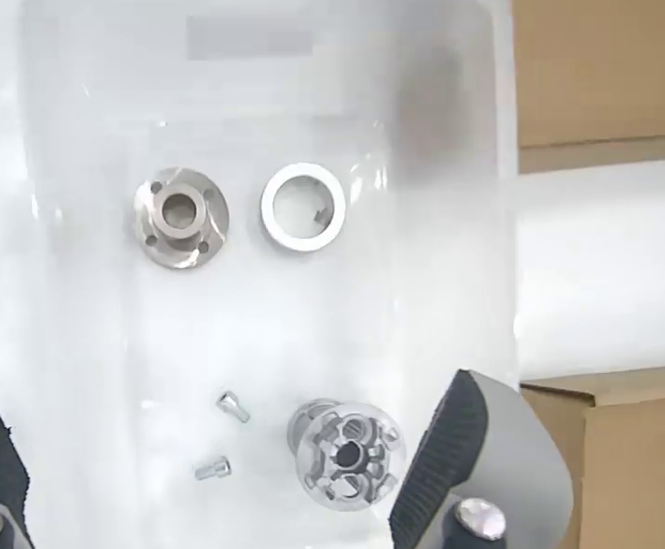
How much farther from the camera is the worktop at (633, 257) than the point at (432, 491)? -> Roughly 27.2 cm.
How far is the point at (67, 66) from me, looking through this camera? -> Roughly 20.0 cm.
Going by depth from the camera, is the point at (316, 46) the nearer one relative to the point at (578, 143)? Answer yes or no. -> Yes.
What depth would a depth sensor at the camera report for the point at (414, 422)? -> Roughly 29.7 cm.
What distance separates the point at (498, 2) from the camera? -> Roughly 21.3 cm.
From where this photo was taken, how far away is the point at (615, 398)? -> Roughly 26.3 cm.
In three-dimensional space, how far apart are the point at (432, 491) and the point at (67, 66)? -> Roughly 22.9 cm.
